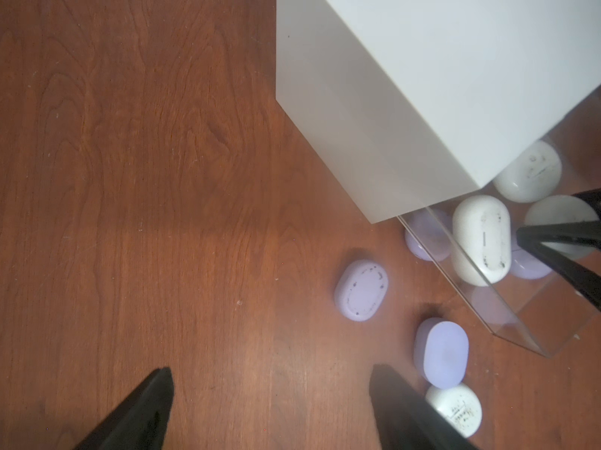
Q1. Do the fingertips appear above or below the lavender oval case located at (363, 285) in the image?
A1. below

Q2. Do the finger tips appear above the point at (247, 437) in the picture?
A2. yes

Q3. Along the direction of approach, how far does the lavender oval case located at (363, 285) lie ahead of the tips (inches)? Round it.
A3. around 5in

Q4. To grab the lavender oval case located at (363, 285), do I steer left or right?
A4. right

